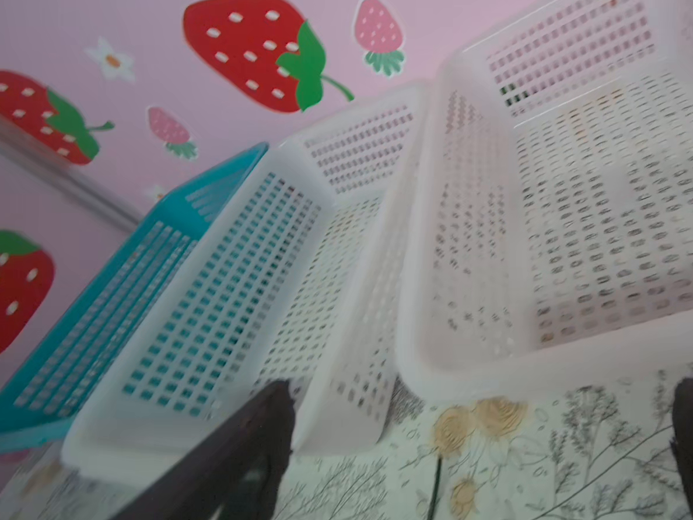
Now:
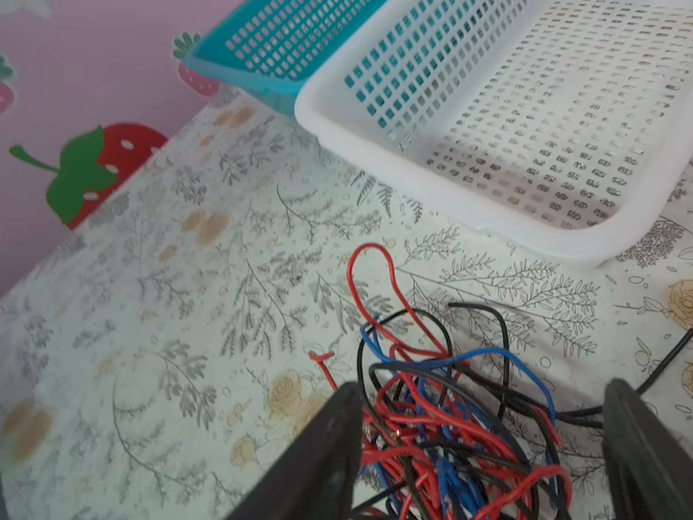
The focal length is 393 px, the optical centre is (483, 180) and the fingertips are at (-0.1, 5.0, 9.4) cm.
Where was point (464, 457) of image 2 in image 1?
out of view
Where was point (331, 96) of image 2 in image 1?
[107, 414]
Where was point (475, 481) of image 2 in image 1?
out of view
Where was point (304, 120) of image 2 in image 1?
[74, 457]
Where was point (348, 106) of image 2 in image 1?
[133, 413]
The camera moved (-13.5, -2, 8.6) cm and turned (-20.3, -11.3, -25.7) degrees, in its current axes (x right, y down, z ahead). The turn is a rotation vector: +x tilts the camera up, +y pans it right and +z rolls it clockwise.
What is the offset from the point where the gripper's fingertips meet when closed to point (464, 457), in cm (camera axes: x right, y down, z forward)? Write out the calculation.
Same point in image 1: out of view, so can't triangulate
Estimated depth ≈ 18.4 cm
Right of the camera ≈ -0.9 cm
Down from the camera ≈ 12.2 cm
From the fingertips = (right, down, depth) − fingertips = (-0.9, 12.2, 18.4) − (-0.1, 5.0, 9.4) = (-0.8, 7.2, 9.0) cm
If I closed now, would that point be between the fingertips? no
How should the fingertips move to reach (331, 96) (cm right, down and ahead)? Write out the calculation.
Same point in image 1: (107, 414)
Lens distortion: small
With the camera's turn undone = (107, 414) rotated by (20.3, 11.3, 25.7) degrees = (227, 109)
Parallax in x = 227 − 331 = -104 px
Pixels from centre = 227 − 483 = -256 px
Depth = (focal length × move right − pixels from centre × move ahead) ÷ parallax = (393 × (-13.5) − (-256) × 8.6) ÷ (-104) = (-5305.5 − (-2201.6)) ÷ (-104) = -3103.9 ÷ (-104) = 29.8 cm
Right of the camera ≈ -11.6 cm
Down from the camera ≈ -6.0 cm
From the fingertips = (right, down, depth) − fingertips = (-11.6, -6.0, 29.8) − (-0.1, 5.0, 9.4) = (-11.5, -11.0, 20.4) cm
If I closed now, would that point be between the fingertips? no
